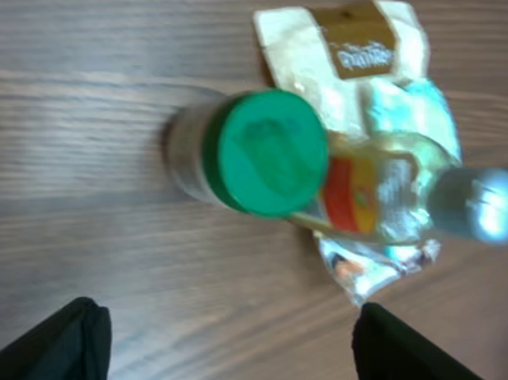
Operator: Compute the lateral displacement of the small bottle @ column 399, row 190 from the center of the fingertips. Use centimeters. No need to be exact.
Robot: The arm's lateral step to align the jaws with the small bottle @ column 399, row 190 is 8 cm right.
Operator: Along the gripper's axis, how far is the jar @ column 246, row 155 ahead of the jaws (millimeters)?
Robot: Counting only the direction the gripper points, the jar @ column 246, row 155 is ahead of the jaw tips by 118 mm.
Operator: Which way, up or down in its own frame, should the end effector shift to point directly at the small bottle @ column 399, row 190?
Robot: In the gripper's frame, pointing straight at the small bottle @ column 399, row 190 requires the gripper to move down.
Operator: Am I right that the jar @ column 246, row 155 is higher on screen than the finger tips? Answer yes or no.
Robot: Yes.
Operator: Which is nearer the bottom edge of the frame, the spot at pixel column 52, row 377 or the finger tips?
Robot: The spot at pixel column 52, row 377 is closer to the bottom edge than the finger tips.
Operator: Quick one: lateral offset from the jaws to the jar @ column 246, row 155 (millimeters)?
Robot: Centering the tool tip on the jar @ column 246, row 155 calls for a sideways translation of 10 mm right.
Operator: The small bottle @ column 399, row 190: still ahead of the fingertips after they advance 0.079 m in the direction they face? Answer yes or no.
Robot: yes
